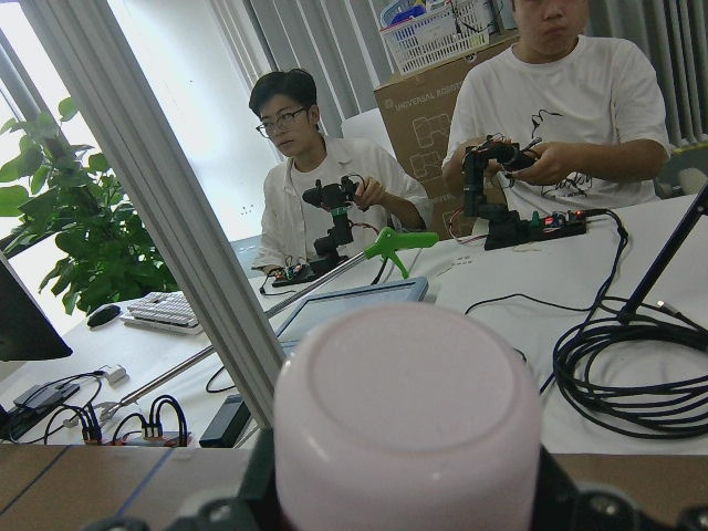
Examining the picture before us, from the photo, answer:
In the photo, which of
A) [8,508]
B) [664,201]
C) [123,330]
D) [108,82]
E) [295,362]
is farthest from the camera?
[123,330]

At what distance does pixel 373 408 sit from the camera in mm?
104

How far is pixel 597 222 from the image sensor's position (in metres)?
1.009

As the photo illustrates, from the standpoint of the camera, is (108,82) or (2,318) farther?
(2,318)

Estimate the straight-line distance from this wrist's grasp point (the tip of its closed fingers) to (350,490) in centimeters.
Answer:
6.6

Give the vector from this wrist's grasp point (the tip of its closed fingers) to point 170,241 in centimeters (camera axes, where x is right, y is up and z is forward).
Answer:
(-18.5, 8.0, 32.1)

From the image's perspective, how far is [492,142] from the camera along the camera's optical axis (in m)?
1.172

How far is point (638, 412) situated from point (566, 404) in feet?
0.274

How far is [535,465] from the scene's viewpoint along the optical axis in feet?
0.352

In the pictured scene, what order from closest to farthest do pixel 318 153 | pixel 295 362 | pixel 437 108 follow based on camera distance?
pixel 295 362 → pixel 318 153 → pixel 437 108

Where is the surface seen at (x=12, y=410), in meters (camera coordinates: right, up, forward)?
(-0.797, -0.338, 1.186)

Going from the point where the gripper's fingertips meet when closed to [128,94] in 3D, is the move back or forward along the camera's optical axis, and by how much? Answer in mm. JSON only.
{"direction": "forward", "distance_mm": 260}

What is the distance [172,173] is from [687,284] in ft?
2.366

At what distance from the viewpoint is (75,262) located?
286.9cm

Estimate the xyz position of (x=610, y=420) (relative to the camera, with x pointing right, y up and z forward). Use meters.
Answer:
(0.289, -0.177, 0.584)

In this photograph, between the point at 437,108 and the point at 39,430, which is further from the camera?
the point at 437,108

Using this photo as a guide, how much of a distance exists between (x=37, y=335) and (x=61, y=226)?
7.012ft

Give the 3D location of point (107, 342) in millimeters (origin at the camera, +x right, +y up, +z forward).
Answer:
(-683, -212, 1414)

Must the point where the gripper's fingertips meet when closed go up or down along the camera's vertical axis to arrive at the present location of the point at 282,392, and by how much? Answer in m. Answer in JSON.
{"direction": "up", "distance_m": 0.030}

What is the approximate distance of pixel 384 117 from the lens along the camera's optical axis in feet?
8.091

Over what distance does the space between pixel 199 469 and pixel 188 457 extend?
41 millimetres

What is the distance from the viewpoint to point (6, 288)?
969mm

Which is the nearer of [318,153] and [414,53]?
[318,153]

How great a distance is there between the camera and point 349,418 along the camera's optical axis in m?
0.102

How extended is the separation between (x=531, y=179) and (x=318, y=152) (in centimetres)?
65.8

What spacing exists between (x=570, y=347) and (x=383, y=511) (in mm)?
670

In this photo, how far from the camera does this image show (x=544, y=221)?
1.055 meters
